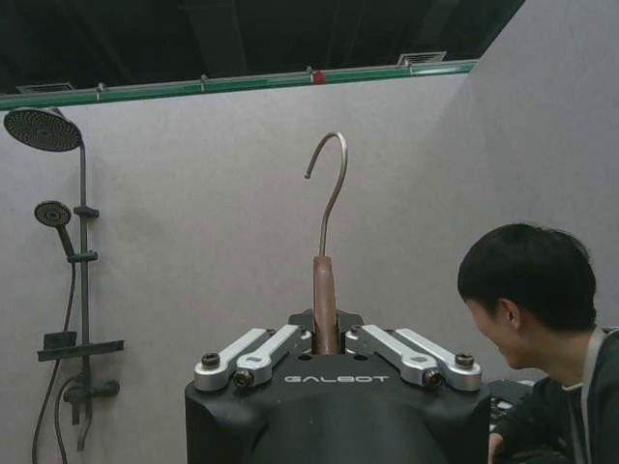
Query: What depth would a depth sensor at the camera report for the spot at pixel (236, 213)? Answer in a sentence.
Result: The depth is 5.4 feet.
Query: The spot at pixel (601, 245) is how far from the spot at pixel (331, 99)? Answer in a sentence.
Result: The distance is about 4.0 feet.
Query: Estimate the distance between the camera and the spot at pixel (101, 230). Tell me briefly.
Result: About 5.3 feet from the camera.
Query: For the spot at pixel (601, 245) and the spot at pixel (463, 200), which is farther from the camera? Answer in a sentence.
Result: The spot at pixel (463, 200) is more distant.
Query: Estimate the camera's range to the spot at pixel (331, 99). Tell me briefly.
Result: 5.9 feet or so.
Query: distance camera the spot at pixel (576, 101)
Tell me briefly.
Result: About 4.1 feet from the camera.
